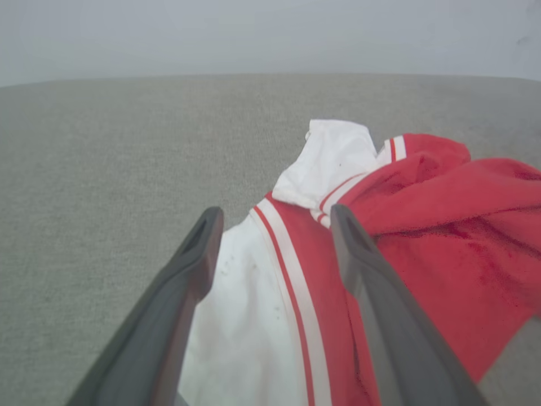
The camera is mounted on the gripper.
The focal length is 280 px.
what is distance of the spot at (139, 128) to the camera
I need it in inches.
11.8
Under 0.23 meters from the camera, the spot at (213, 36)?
No.
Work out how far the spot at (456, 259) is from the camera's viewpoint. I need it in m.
0.142
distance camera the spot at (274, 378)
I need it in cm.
16.3
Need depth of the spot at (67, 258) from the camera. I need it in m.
0.203
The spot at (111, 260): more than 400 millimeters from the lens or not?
No.
